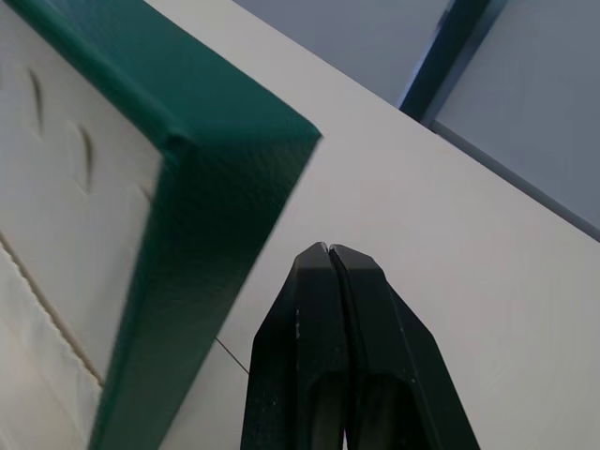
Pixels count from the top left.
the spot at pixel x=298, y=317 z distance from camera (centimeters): 6.6
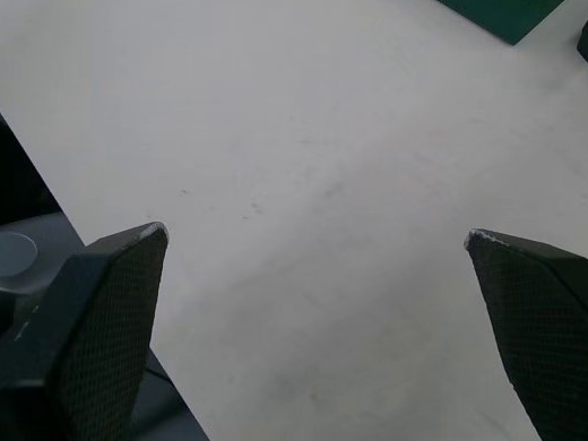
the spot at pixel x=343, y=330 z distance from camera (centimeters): 16.3
